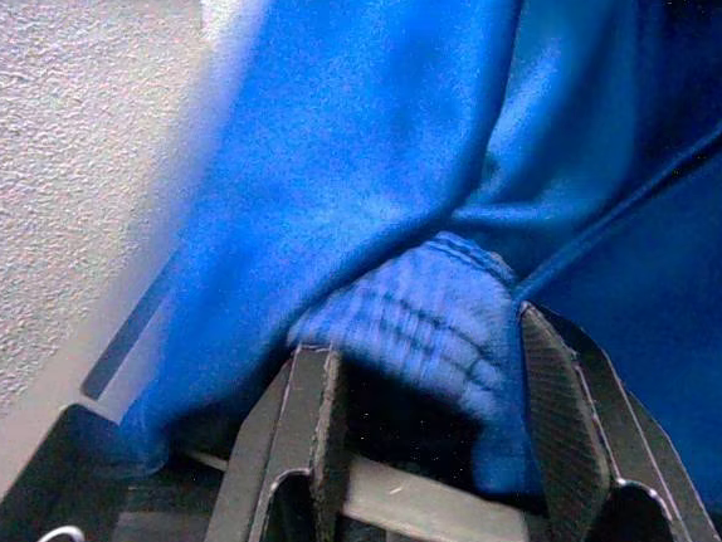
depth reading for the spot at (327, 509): 7.4 centimetres
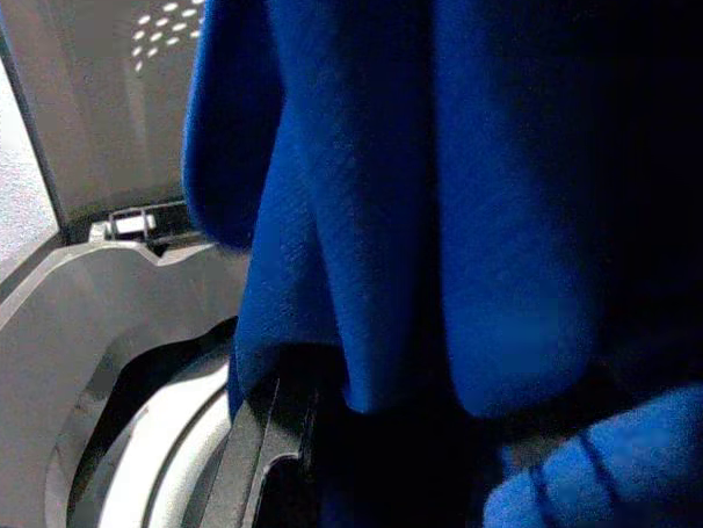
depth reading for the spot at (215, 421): 37.6 centimetres
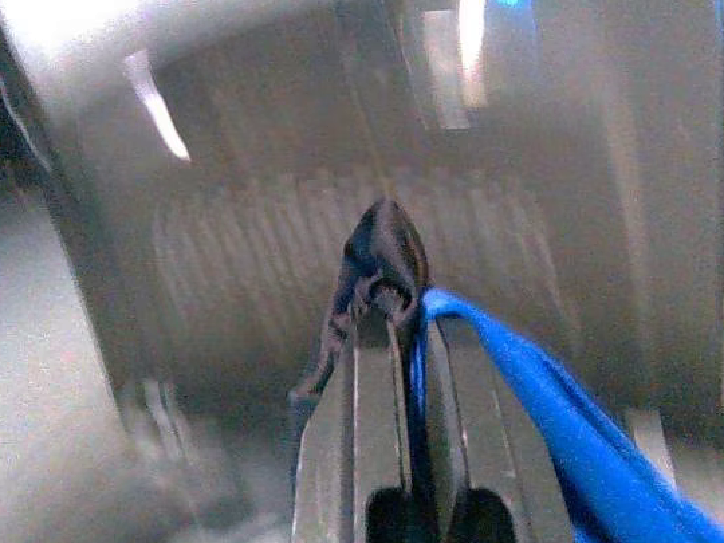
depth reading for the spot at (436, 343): 8.9 centimetres
